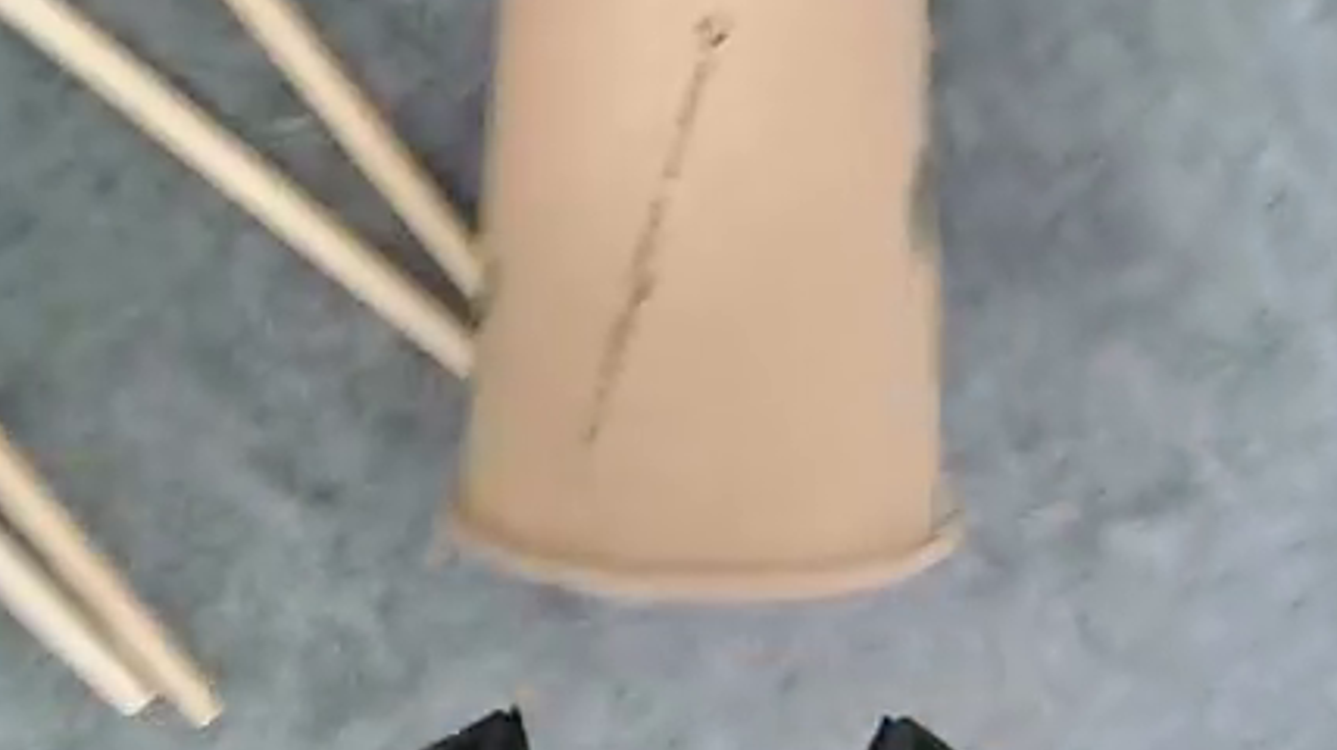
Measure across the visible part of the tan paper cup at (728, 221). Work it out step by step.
Real span ≈ 5.9 cm
Endpoints: (482, 221), (935, 221)
Span in the image = 935 − 482 = 453 px
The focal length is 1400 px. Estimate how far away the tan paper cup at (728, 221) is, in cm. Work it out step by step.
Depth = focal length × real span ÷ span in the image = 1400 × 5.9 ÷ 453 = 18.2 cm
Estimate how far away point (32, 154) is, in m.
0.189
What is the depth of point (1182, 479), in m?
0.291
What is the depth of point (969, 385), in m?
0.262
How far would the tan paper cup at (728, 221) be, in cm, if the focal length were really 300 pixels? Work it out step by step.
Depth = focal length × real span ÷ span in the image = 300 × 5.9 ÷ 453 = 3.9 cm
